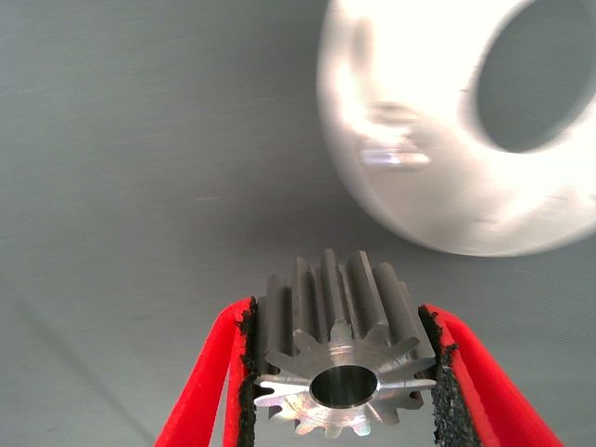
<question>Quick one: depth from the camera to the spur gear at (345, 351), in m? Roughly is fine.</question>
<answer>0.08 m</answer>
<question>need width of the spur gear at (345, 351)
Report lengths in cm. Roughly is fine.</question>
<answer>4 cm</answer>
